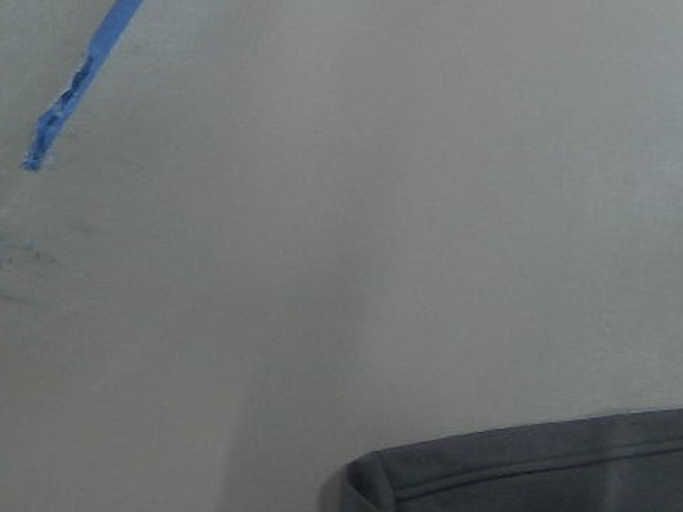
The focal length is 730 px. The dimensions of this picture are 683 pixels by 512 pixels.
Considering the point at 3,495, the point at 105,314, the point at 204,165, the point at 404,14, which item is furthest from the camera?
the point at 404,14

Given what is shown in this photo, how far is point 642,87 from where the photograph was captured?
318 mm

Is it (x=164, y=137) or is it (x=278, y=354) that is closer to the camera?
(x=278, y=354)

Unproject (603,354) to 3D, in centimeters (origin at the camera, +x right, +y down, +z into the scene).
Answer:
(9.9, 3.7, 27.4)

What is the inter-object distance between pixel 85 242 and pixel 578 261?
0.189 m

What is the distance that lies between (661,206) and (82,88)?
242mm

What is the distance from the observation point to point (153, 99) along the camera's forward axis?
0.296 meters

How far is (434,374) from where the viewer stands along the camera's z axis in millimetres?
267

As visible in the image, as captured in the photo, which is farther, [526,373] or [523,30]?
[523,30]

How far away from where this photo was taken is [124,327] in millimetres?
264

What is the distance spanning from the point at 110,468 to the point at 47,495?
2.1 centimetres

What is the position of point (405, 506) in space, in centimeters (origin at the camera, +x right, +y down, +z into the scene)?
(2.2, 8.4, 24.9)

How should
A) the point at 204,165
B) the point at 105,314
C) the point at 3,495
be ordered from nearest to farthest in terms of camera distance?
the point at 3,495
the point at 105,314
the point at 204,165

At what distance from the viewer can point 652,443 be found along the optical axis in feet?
0.861

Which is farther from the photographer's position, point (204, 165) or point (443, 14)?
point (443, 14)

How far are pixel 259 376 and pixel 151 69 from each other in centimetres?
13.5

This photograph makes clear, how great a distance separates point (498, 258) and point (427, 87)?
0.081 metres

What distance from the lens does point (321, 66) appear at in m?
0.308

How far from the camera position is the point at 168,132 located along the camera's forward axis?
0.292 meters

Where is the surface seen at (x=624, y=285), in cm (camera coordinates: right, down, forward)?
(11.1, 1.1, 28.5)

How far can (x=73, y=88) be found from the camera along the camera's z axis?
0.295 meters

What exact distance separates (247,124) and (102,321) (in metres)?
0.095

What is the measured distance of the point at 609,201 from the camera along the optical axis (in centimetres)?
29.7
